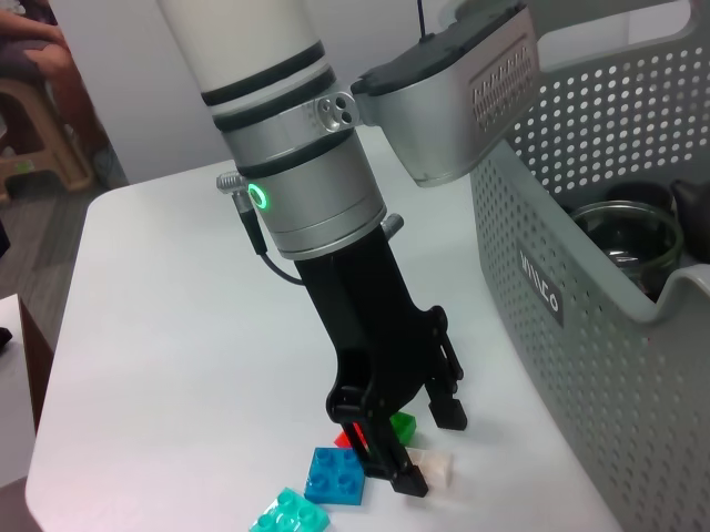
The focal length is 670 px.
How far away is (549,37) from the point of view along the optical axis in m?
0.77

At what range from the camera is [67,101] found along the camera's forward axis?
232.4 centimetres

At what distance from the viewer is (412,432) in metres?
0.39

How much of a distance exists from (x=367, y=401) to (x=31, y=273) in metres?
1.97

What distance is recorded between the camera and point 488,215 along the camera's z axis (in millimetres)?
408

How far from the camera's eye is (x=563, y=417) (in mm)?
358

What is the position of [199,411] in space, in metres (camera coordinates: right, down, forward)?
(-0.107, 0.094, 0.447)

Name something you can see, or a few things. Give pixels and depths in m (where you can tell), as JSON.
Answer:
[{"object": "green block", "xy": [402, 426]}, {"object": "white block", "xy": [435, 467], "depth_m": 0.368}]

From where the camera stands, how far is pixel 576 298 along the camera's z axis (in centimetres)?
29.1

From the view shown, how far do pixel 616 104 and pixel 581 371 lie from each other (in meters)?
0.26

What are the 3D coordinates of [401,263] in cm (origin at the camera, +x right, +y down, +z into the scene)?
(3.1, -0.6, 53.2)

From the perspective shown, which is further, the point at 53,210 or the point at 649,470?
the point at 53,210

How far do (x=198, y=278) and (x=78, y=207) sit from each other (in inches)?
75.48

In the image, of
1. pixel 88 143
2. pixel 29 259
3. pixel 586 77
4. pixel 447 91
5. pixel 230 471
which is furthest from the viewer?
pixel 88 143

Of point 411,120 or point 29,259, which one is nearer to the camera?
point 411,120

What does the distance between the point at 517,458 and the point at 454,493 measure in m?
0.04

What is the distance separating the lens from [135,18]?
2.344ft

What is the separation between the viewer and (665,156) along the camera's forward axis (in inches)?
20.47
